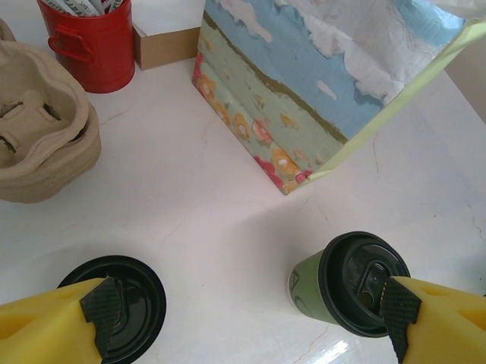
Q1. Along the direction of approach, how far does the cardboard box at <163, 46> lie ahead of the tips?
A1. 36 centimetres.

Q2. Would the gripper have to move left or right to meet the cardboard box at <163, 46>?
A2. Easy: left.

